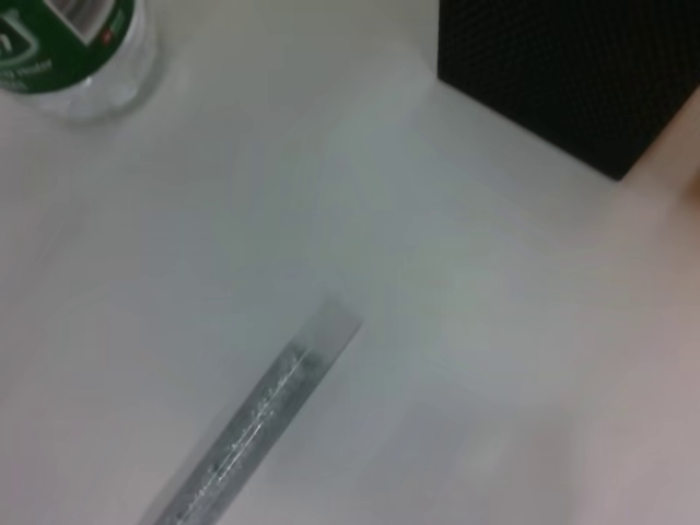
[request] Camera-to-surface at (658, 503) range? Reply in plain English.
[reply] It's roughly 7.8 inches from the lens.
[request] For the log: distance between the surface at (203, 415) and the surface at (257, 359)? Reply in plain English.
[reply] I'd say 1.0 inches.
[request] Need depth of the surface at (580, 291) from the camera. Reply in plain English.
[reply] Maybe 8.4 inches.
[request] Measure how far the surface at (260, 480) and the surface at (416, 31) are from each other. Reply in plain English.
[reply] The distance is about 6.4 inches.
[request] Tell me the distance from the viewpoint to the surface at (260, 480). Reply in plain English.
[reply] Depth: 8.3 inches.
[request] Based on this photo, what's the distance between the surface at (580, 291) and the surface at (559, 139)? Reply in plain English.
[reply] They're about 1.9 inches apart.
